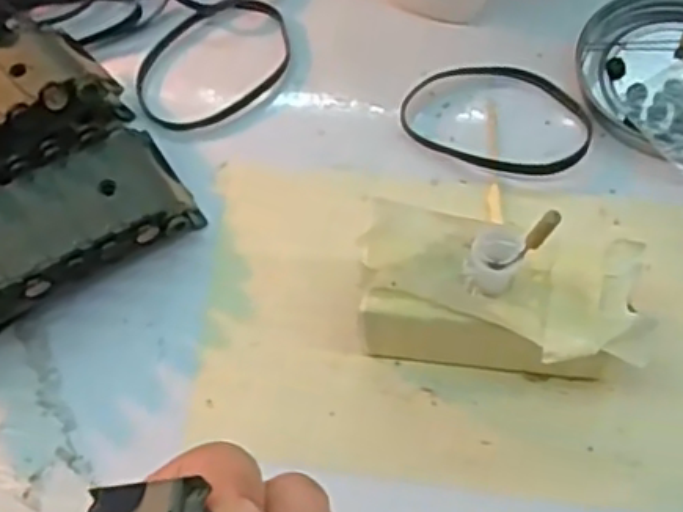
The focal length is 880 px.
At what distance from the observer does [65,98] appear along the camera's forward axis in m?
0.31

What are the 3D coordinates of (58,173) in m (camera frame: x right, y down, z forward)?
(-0.092, -0.027, 0.298)

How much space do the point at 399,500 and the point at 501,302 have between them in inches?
2.62

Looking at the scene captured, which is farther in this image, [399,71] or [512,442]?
[399,71]

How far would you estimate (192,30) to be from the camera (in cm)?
36.0

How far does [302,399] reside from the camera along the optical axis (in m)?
0.28

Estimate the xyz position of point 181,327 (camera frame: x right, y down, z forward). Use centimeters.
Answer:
(-5.2, 2.4, 29.5)

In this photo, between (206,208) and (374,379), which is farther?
(206,208)

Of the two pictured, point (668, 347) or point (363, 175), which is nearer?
point (668, 347)

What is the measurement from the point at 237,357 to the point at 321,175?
0.08 metres

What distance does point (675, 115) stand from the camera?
314 millimetres

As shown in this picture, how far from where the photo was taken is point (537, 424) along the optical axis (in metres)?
0.27

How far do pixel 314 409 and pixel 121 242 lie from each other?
8.3 centimetres

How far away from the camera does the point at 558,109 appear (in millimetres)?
328

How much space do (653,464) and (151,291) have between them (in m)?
0.17

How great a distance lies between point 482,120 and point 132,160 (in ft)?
0.42

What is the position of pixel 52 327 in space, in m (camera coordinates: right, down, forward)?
(-0.095, 0.024, 0.299)

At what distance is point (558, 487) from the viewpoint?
257 millimetres

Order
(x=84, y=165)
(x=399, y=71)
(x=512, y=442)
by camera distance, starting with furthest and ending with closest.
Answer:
(x=399, y=71)
(x=84, y=165)
(x=512, y=442)

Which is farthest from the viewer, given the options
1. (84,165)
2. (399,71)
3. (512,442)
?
(399,71)

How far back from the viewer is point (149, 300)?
30.2cm

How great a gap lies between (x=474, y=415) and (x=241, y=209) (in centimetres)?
11.2

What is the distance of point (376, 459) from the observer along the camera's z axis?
265 mm
